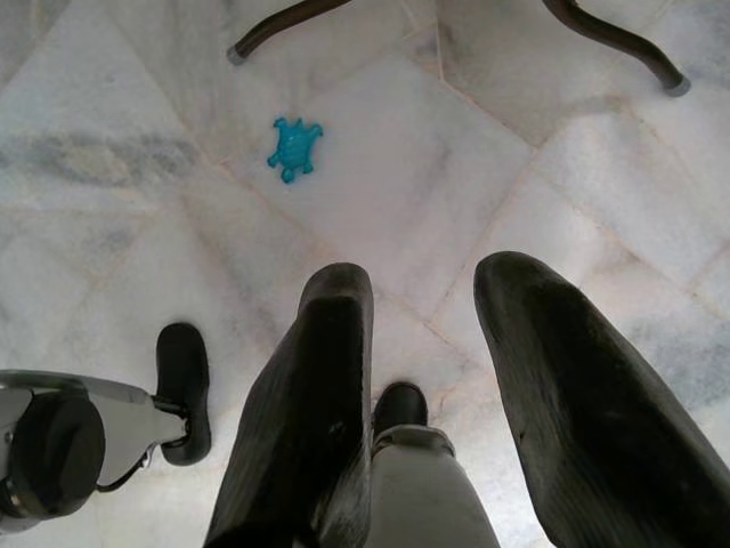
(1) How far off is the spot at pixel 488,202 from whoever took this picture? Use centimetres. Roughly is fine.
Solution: 64 centimetres
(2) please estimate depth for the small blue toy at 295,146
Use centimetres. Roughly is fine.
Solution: 64 centimetres
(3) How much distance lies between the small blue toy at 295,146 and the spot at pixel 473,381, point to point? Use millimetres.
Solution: 407 millimetres
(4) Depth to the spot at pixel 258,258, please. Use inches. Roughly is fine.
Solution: 26 inches
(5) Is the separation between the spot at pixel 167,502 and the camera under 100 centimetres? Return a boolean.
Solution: true
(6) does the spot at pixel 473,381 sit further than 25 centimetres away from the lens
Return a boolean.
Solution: true
